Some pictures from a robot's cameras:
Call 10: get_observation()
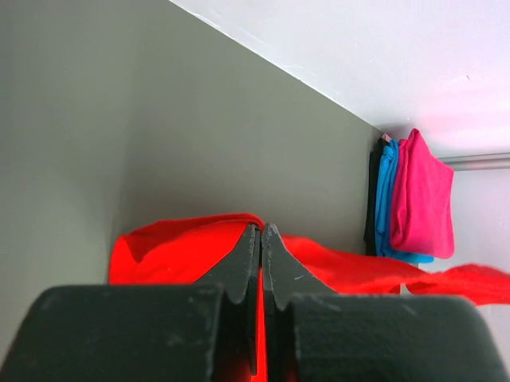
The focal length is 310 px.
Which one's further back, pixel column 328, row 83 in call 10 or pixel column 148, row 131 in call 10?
Between pixel column 148, row 131 in call 10 and pixel column 328, row 83 in call 10, the one that lies farther from the camera is pixel column 328, row 83 in call 10.
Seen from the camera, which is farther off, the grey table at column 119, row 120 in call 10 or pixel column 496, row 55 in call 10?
Out of the grey table at column 119, row 120 in call 10 and pixel column 496, row 55 in call 10, the one further from the camera is pixel column 496, row 55 in call 10.
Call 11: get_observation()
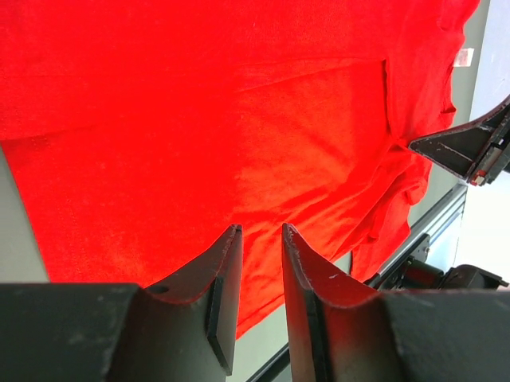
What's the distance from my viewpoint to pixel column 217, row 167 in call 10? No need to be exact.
The distance between the lens and pixel column 217, row 167 in call 10 is 0.33 metres.
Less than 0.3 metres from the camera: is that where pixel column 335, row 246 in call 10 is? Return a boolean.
false
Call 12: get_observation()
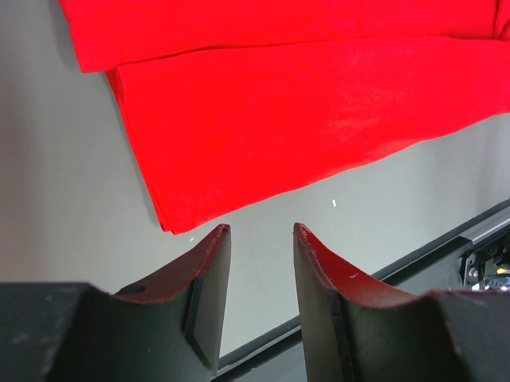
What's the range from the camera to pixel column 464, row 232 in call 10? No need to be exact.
Measured from the camera, pixel column 464, row 232 in call 10 is 0.74 metres away.
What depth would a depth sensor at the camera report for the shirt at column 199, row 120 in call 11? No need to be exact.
The distance from the camera to the shirt at column 199, row 120 in call 11 is 0.23 metres.
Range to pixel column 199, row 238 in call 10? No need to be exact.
The depth of pixel column 199, row 238 in call 10 is 0.23 metres.
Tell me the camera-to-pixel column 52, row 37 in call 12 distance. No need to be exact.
The distance from the camera to pixel column 52, row 37 in call 12 is 0.17 metres.
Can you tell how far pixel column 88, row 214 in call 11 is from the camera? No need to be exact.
The z-distance from the camera to pixel column 88, row 214 in call 11 is 0.20 metres.
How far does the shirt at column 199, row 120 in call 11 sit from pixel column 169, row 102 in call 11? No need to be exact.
The Euclidean distance from pixel column 169, row 102 in call 11 to the shirt at column 199, row 120 in call 11 measures 0.03 metres.
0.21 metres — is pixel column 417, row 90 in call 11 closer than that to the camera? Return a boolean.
false
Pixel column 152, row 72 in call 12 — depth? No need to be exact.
Pixel column 152, row 72 in call 12 is at a depth of 0.20 metres.
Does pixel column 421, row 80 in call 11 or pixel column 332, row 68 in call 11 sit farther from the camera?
Between pixel column 421, row 80 in call 11 and pixel column 332, row 68 in call 11, the greater distance from the camera belongs to pixel column 421, row 80 in call 11.
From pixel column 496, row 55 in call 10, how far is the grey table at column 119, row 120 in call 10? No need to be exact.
The grey table at column 119, row 120 in call 10 lies at a distance from pixel column 496, row 55 in call 10 of about 0.39 metres.
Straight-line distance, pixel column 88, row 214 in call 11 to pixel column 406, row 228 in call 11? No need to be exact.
The distance separating pixel column 88, row 214 in call 11 and pixel column 406, row 228 in call 11 is roughly 0.51 metres.
